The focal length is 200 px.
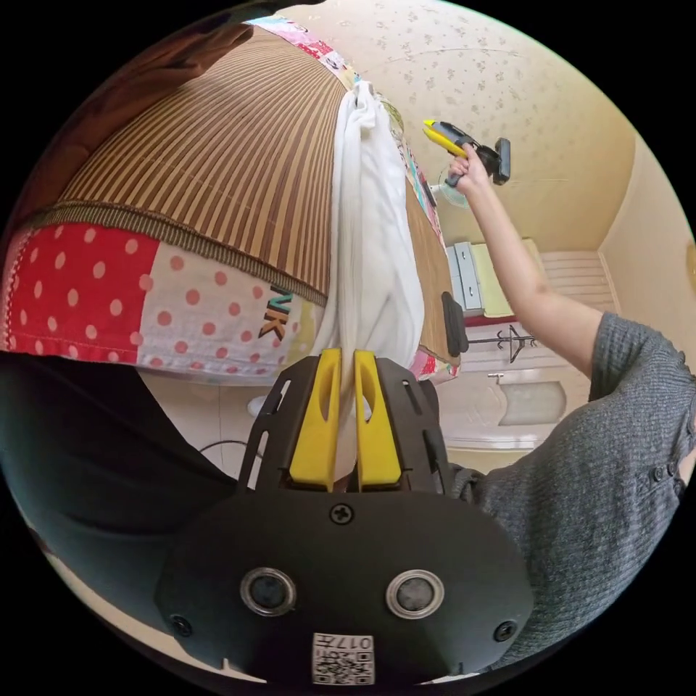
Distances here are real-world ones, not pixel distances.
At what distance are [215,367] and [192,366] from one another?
0.070ft

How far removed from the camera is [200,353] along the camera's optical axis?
136 millimetres

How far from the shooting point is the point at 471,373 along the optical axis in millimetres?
2864

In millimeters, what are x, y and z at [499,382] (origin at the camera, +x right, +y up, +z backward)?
(2274, -410, -2645)

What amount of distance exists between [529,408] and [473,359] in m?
1.24

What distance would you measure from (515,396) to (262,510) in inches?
142.06

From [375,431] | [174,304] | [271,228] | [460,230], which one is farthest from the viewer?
[460,230]

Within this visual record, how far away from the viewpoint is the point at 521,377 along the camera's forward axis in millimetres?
2449

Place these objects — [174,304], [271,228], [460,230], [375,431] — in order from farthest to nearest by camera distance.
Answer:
[460,230] → [271,228] → [174,304] → [375,431]

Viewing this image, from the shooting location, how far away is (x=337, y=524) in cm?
4.3

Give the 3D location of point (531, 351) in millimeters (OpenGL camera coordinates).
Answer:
(2693, 55, -2354)

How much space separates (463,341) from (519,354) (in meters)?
2.24

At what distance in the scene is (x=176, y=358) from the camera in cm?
12.3

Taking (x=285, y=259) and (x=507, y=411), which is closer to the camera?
(x=285, y=259)

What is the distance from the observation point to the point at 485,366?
2751 mm

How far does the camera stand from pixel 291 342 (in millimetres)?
208

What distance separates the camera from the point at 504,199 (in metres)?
1.49

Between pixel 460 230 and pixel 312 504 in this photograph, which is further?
pixel 460 230

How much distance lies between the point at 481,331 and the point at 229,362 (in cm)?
336.6

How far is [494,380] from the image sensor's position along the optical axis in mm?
2684

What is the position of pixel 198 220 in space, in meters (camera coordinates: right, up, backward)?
(-0.112, 0.099, -0.105)

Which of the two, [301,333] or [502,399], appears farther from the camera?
[502,399]

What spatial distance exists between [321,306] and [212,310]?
0.12 m
